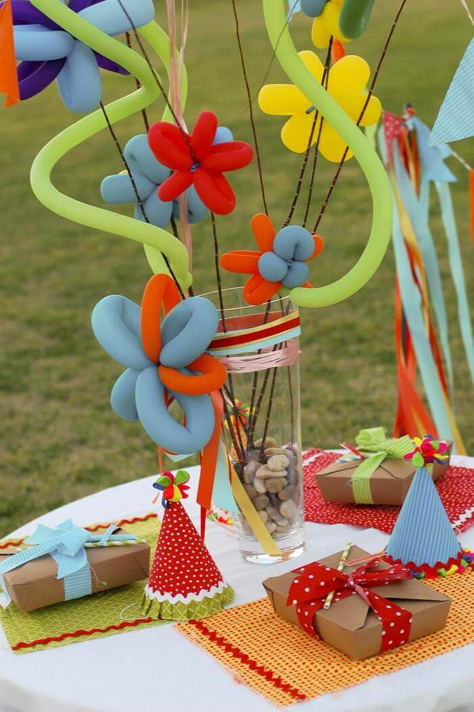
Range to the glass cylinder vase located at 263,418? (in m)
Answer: Approximately 1.71 metres.
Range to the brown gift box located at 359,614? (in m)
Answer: Approximately 1.50 metres.
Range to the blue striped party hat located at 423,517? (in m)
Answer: Approximately 1.66 metres.
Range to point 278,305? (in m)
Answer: Approximately 1.70 metres.
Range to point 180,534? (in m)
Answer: Approximately 1.62 metres.
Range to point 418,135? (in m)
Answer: Approximately 2.53 metres.
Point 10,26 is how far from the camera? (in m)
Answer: Point 10,26 sits about 1.57 metres away.
